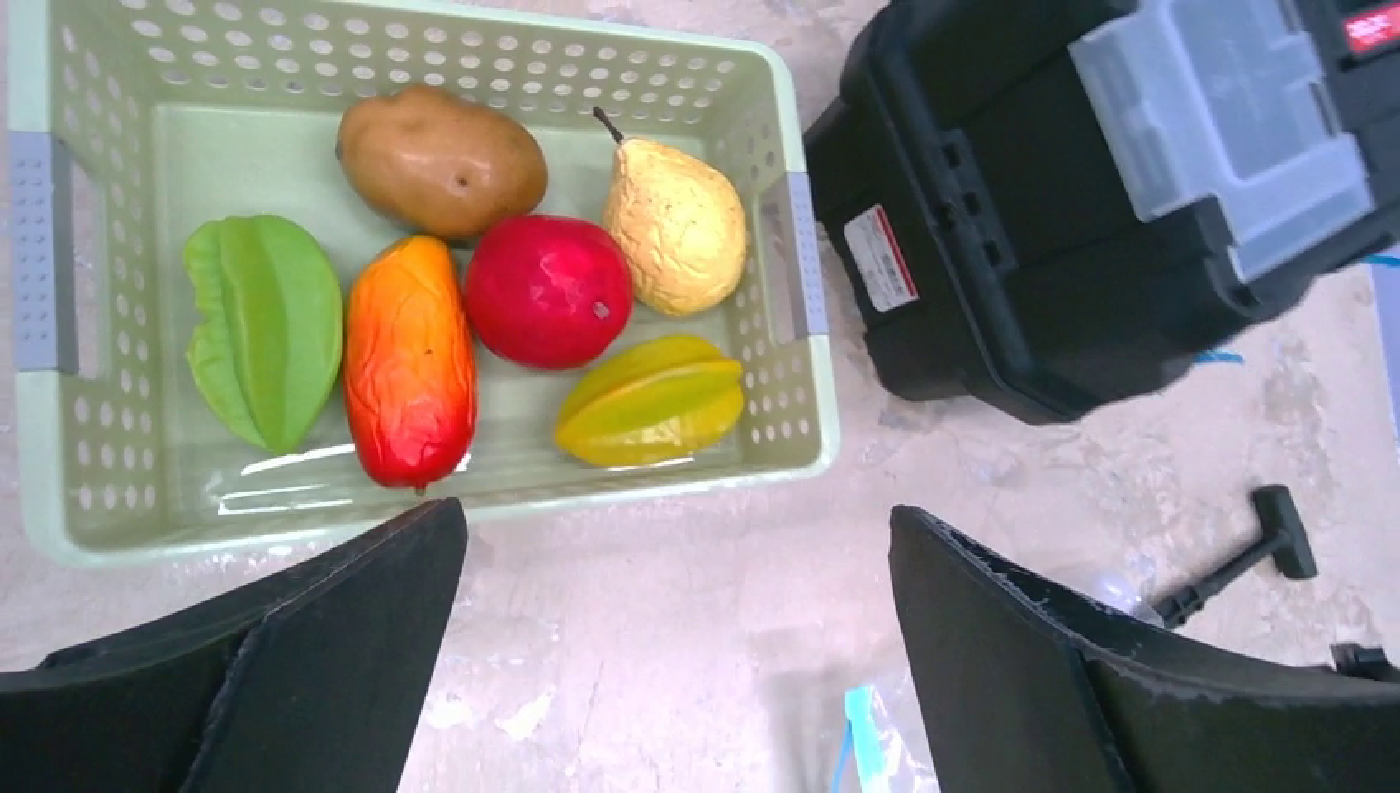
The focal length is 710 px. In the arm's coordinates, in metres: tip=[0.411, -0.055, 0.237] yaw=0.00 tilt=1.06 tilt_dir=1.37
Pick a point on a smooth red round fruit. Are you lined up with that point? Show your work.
Smooth red round fruit: pixel (547, 288)
Where the gripper would land if lowered straight down: (532, 526)
Gap right in the image ≈ -0.009 m (measured in the arm's xy plane; from this camera angle, the point appears right of the landing spot)
Gap up in the image ≈ 0.098 m
Image right, in the arm's axes = (cos(yaw), sin(yaw)) = (cos(0.00), sin(0.00)) = (1.000, 0.000)
Image up, in the arm's axes = (-sin(yaw), cos(yaw)) = (0.000, 1.000)
Move = gap right * image right + gap up * image up = -0.009 * (1.000, 0.000) + 0.098 * (0.000, 1.000) = (-0.009, 0.098) m
Goal = tip + move = (0.411, -0.055) + (-0.009, 0.098) = (0.402, 0.043) m
Length of the move = sqrt((-0.009)^2 + 0.098^2) = 0.098 m
Lined up (within 0.02 m)? 0.098 >= 0.02, so no
